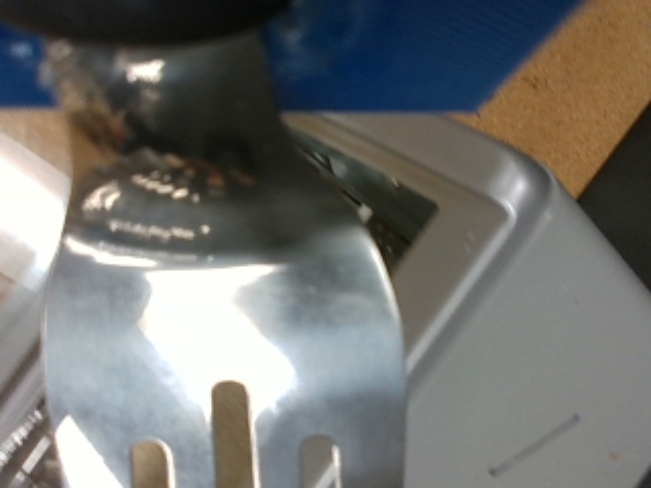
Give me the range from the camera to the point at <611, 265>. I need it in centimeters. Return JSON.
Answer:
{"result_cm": 22.4}
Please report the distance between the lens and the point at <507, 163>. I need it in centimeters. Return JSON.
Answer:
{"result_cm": 19.1}
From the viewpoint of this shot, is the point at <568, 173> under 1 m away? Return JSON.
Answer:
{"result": true}
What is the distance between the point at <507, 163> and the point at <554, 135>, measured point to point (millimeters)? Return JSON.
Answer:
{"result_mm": 384}
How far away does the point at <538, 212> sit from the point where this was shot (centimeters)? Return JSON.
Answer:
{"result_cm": 19.2}
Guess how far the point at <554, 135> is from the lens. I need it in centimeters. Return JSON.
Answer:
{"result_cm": 54.4}
